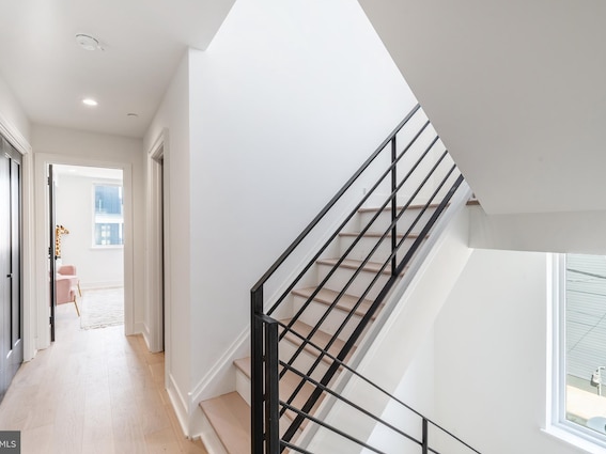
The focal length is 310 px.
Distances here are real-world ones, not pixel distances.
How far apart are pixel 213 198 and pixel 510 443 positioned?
11.0 ft

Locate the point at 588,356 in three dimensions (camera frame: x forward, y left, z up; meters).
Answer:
(2.65, -2.30, -1.04)

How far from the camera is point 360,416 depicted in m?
1.52

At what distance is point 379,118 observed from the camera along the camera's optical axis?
2.94 m

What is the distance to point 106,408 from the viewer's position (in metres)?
2.30

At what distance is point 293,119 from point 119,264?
20.8ft

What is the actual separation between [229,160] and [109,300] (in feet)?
16.5

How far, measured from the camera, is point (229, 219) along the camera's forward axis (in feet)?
7.08

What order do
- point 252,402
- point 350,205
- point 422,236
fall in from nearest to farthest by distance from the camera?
point 252,402 < point 422,236 < point 350,205

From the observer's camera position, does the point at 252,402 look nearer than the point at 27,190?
Yes

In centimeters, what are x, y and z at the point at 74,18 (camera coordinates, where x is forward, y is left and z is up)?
(172, 130, 118)

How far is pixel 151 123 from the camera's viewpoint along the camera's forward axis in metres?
3.32

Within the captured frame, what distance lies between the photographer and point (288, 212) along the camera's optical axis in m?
2.43

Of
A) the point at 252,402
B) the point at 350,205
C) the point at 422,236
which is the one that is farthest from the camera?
the point at 350,205

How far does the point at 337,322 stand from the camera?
6.57 feet

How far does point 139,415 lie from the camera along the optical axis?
2250 mm

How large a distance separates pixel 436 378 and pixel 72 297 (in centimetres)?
504

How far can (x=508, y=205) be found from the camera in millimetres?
1650

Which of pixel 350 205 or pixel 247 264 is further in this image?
pixel 350 205

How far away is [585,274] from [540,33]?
2568 mm

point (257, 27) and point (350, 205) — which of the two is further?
point (350, 205)

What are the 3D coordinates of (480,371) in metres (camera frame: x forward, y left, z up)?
(3.17, -1.73, -1.41)

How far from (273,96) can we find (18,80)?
6.72 feet
